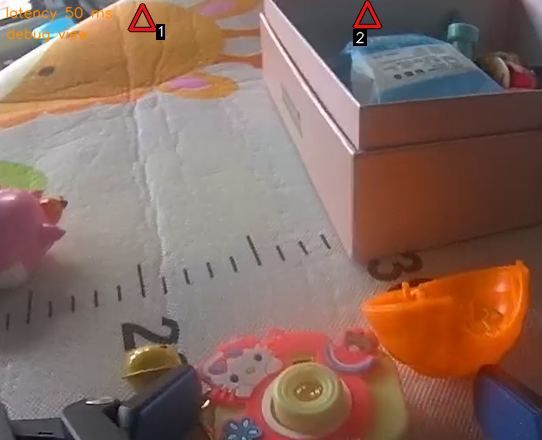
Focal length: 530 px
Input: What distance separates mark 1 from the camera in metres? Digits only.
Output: 0.453
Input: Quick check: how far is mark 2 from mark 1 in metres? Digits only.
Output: 0.222
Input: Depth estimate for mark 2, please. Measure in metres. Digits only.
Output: 0.340
